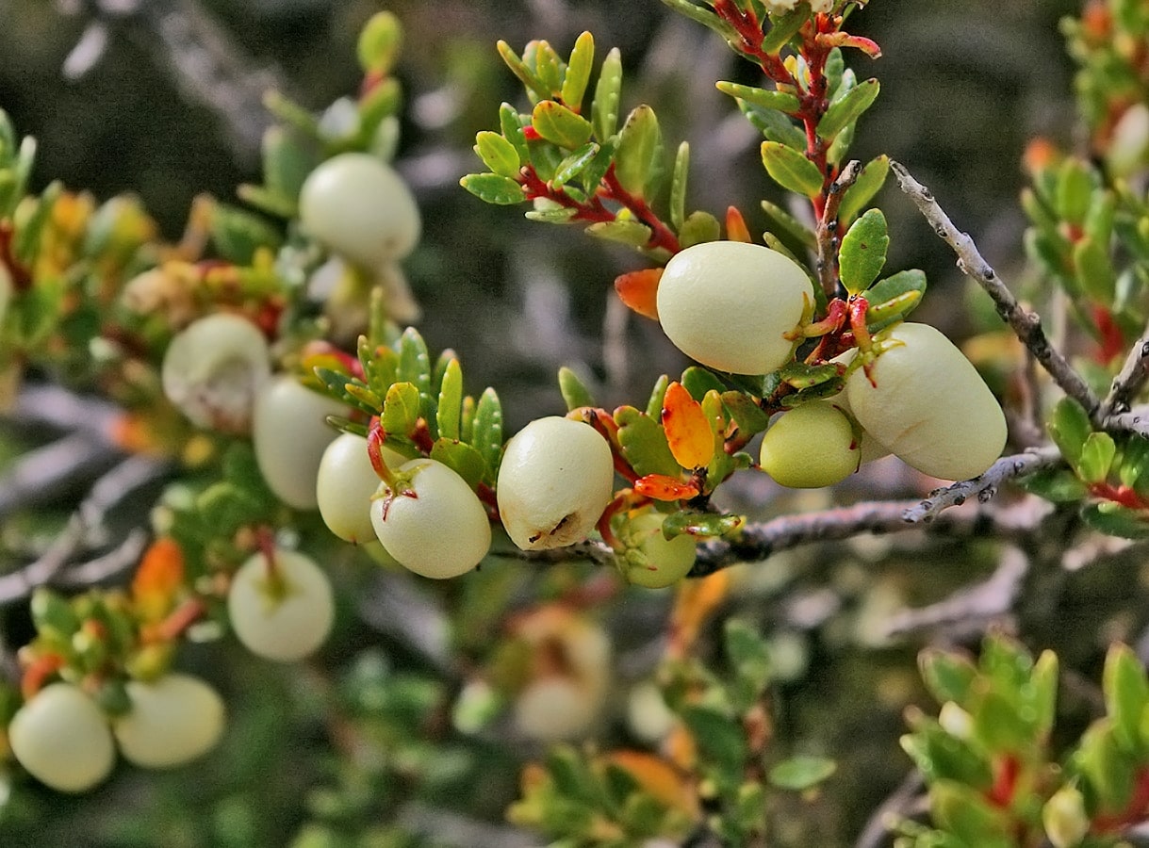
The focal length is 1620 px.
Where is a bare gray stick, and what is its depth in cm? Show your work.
Location: (1000, 294)
Edge pixels: (892, 161), (1098, 423)
Size in pixels = sqrt((1098 - 892)^2 + (423 - 161)^2) = 333 px
True size: about 2.2 cm
Depth = focal length * true size / size in pixels = 1620 * 2.2 / 333 = 10.7 cm
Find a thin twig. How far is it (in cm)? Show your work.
Location: (843, 529)
Edge pixels: (699, 547), (1026, 529)
Size in pixels = sqrt((1026 - 699)^2 + (547 - 529)^2) = 327 px
True size: about 2.5 cm
Depth = focal length * true size / size in pixels = 1620 * 2.5 / 327 = 12.4 cm
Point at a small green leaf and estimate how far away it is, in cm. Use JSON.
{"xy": [488, 431], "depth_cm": 11.0}
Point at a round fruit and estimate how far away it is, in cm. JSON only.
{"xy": [733, 304], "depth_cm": 9.8}
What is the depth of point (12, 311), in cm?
13.8
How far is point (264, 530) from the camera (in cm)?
13.4
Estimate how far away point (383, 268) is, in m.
0.143
